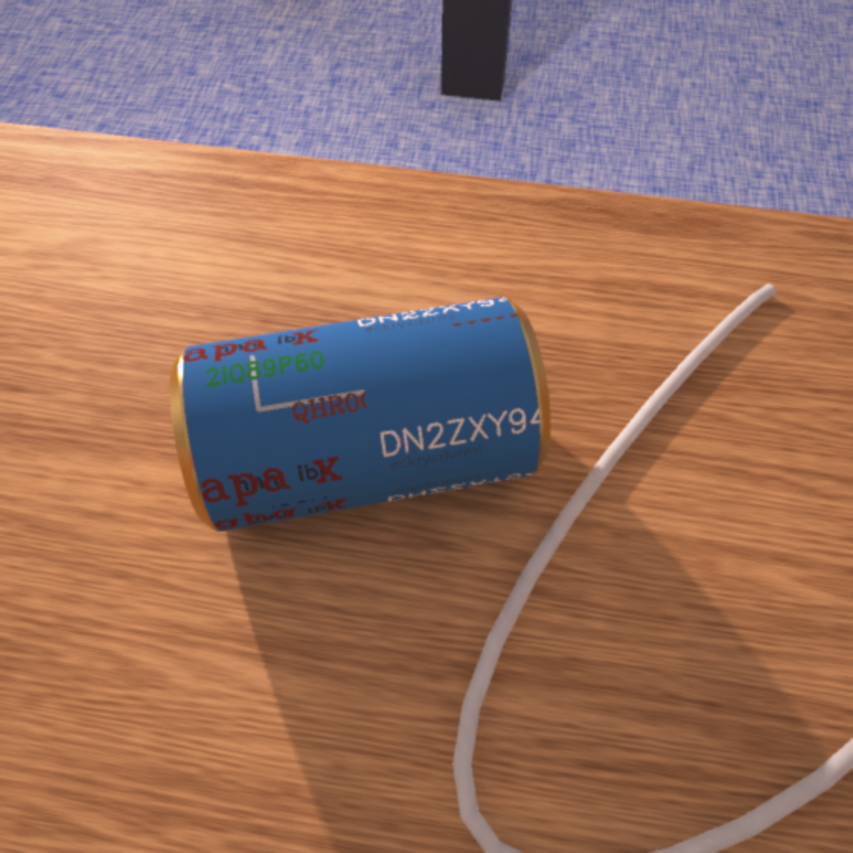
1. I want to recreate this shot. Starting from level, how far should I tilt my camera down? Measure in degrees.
58
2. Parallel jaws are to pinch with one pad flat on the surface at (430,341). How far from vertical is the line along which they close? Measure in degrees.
3
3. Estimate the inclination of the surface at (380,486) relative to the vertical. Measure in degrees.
5
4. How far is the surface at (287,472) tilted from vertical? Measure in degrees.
30
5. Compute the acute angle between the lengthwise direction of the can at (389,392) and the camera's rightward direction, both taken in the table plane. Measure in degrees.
11
